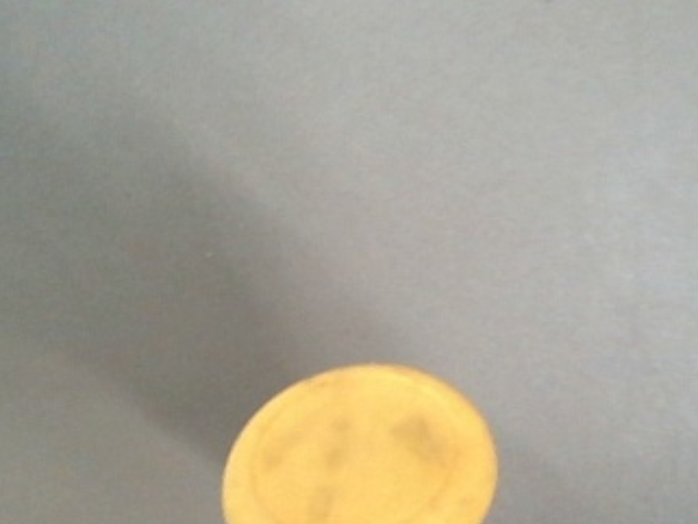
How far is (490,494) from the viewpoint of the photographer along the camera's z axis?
11.1cm

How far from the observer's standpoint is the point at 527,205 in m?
0.238

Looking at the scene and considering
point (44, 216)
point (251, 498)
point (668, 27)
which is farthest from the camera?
point (44, 216)

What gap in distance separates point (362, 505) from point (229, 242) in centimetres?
14.9

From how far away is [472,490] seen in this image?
0.358ft

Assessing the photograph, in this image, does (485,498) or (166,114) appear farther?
(166,114)

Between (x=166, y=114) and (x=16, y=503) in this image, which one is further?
(x=16, y=503)

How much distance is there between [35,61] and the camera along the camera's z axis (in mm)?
245

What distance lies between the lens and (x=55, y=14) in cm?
24.3

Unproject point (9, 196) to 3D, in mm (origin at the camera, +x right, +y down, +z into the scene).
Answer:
(-93, -17, 250)

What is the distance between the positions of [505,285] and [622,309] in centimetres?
3.5

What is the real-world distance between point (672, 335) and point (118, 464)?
171 mm

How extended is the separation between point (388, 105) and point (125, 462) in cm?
13.1

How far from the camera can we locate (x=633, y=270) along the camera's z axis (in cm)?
23.7

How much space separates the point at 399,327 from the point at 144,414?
80mm

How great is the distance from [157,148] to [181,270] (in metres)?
0.034

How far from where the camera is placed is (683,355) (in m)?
0.239

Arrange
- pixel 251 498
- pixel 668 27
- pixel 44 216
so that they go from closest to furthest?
pixel 251 498, pixel 668 27, pixel 44 216

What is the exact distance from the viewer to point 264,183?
24.4cm

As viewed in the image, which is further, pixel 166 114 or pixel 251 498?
pixel 166 114

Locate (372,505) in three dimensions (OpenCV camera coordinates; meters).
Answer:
(0.003, 0.032, 0.107)

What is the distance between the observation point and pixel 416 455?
112 millimetres

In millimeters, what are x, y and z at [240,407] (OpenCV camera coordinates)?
(-32, 44, 253)
